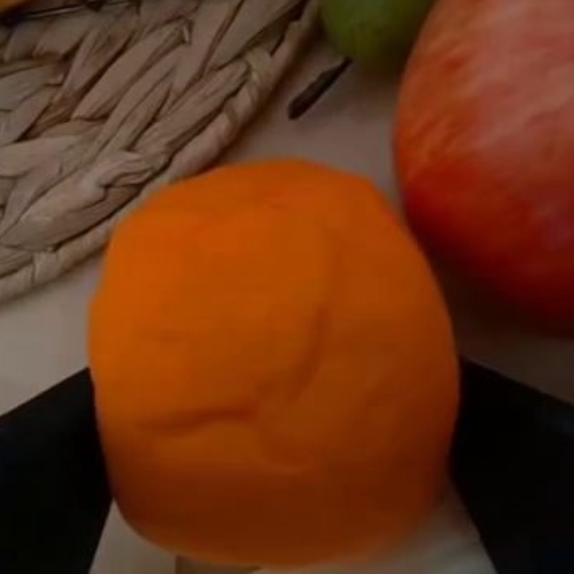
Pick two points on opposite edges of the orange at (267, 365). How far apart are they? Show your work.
Physical size ≈ 5.7 cm
Endpoints: (95, 389), (451, 340)
Apparent size = √((451 - 95)² + (389 - 340)²) = 359 px
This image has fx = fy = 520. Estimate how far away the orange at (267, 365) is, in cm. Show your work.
Distance = focal length · physical size / apparent size = 520 · 5.7 / 359 = 8.3 cm
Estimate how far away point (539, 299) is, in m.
0.089
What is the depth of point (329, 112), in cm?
14.6
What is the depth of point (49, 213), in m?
0.158
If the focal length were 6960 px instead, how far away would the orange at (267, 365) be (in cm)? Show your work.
Distance = focal length · physical size / apparent size = 6960 · 5.7 / 359 = 110.5 cm
